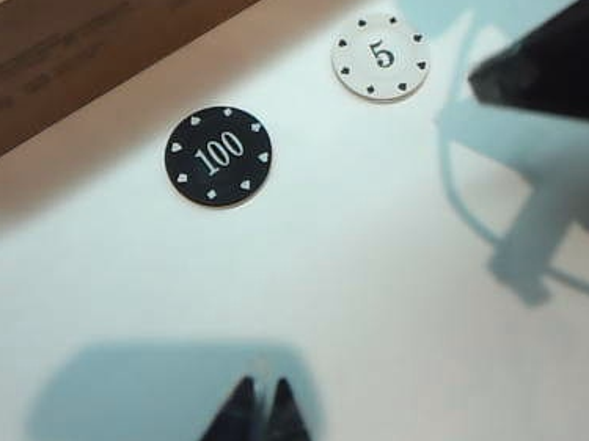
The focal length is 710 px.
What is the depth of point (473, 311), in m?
0.237
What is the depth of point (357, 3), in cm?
28.8
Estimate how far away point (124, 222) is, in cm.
24.7
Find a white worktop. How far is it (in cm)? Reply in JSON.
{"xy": [410, 339], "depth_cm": 23.3}
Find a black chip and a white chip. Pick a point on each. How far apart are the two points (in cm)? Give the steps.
Black chip: at (220, 156), depth ≈ 25.7 cm
White chip: at (379, 57), depth ≈ 27.7 cm
Gap in the image plane ≈ 7.0 cm
Depth gap = 27.7 - 25.7 = 2.0 cm
Straight-line distance = √(gap in the image plane² + depth gap²) = √(7.0² + 2.0²) = 7.3 cm
